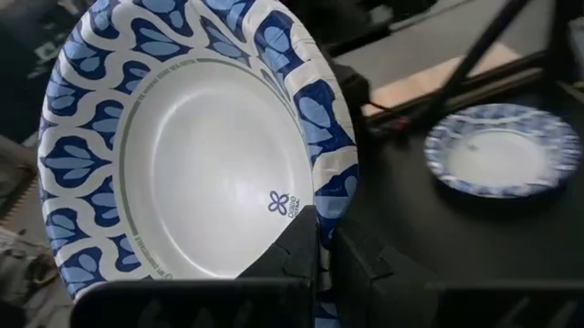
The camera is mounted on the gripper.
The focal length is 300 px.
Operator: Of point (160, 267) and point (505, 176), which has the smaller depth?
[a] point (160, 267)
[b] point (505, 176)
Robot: a
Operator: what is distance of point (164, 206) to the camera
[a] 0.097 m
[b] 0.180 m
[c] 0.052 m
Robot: b
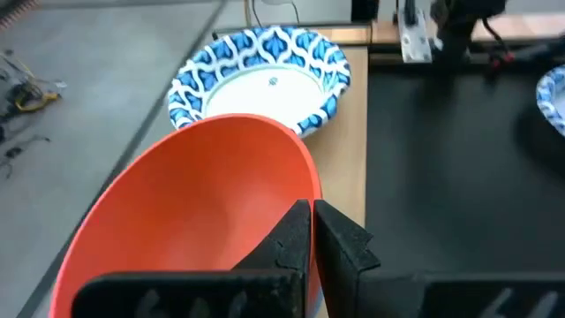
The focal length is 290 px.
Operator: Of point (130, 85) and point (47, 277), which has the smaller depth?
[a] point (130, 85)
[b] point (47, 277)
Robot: b
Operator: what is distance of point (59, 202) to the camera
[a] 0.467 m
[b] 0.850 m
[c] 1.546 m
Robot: c
